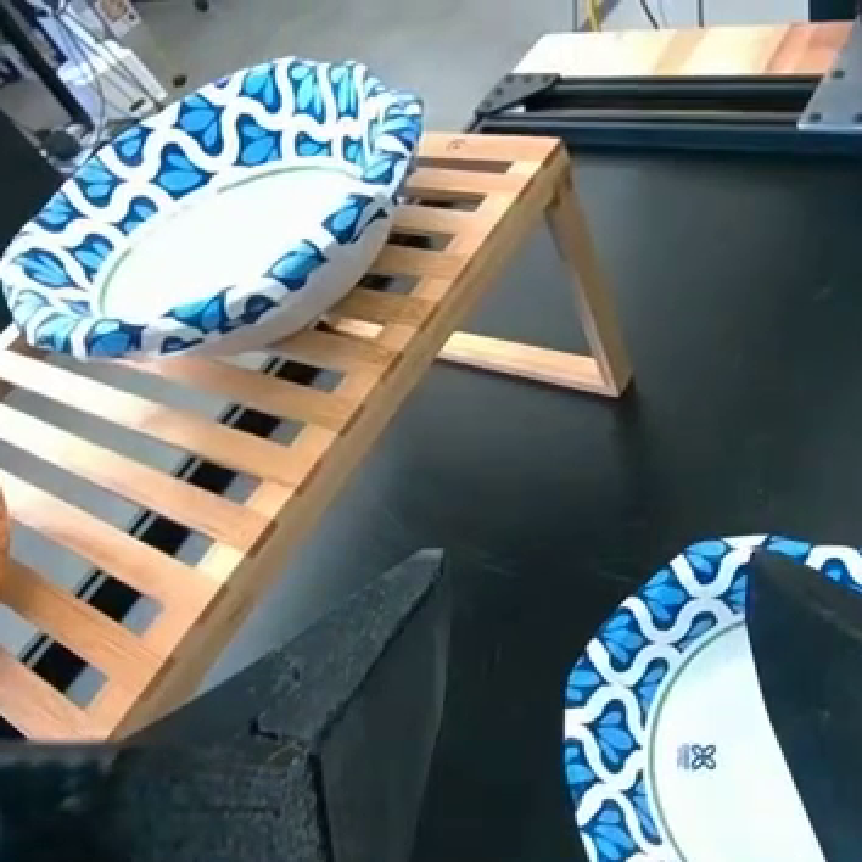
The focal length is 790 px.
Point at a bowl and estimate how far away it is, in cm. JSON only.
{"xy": [210, 232], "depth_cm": 37.9}
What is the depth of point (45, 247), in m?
0.344
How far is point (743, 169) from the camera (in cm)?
58.3
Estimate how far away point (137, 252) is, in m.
0.378
